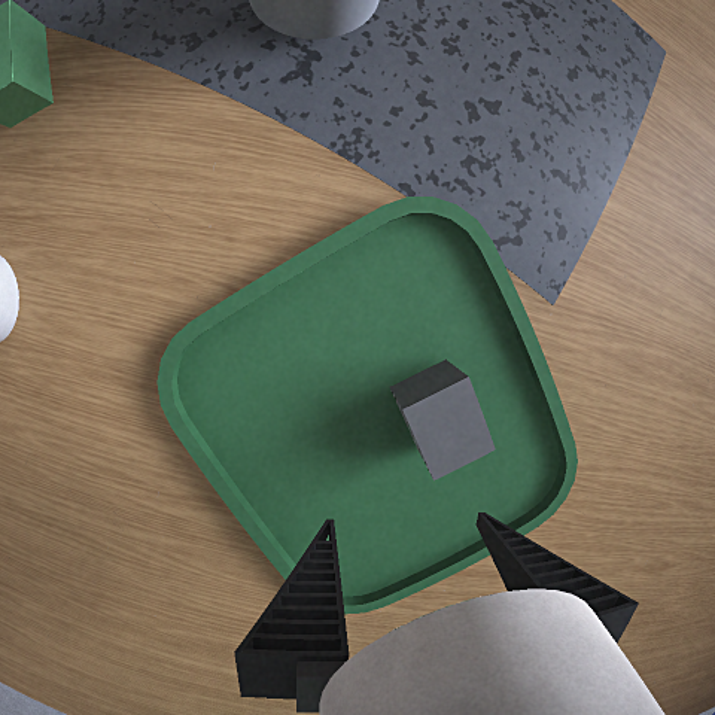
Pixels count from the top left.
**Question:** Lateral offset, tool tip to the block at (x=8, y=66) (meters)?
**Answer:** 0.196 meters to the left

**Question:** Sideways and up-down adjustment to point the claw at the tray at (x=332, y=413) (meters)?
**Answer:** 0.028 meters to the left / 0.024 meters up

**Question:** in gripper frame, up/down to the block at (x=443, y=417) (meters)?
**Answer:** 0.035 meters up

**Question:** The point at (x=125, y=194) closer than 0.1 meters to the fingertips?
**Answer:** no

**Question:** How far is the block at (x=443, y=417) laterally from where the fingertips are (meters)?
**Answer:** 0.019 meters to the right

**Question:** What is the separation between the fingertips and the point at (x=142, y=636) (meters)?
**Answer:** about 0.248 meters

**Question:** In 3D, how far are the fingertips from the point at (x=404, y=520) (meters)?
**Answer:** about 0.079 meters

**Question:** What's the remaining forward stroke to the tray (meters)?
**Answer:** about 0.066 meters

